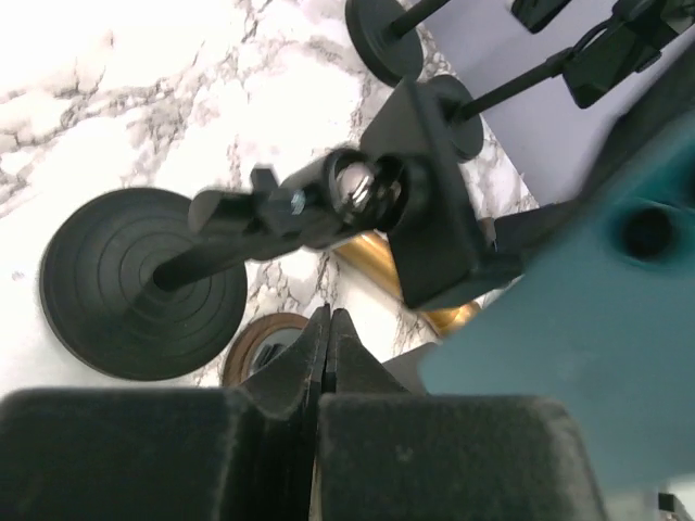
Query: Which one is closer up, pixel [147, 178] or pixel [414, 41]?
Result: Going with pixel [147, 178].
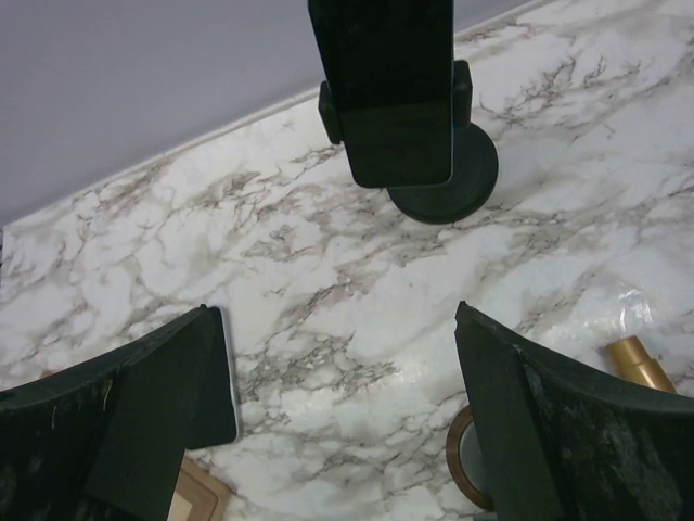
Query: Which one is closer up, pixel [84, 354] or pixel [385, 21]?
Result: Going with pixel [385, 21].
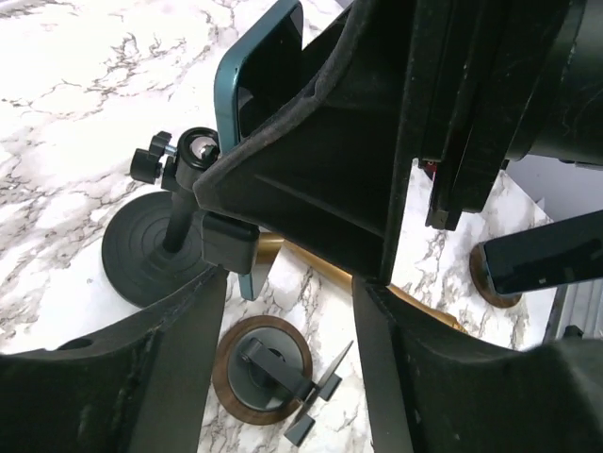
Query: Which one is closer up, pixel [400, 65] or pixel [23, 61]?
Result: Going with pixel [400, 65].
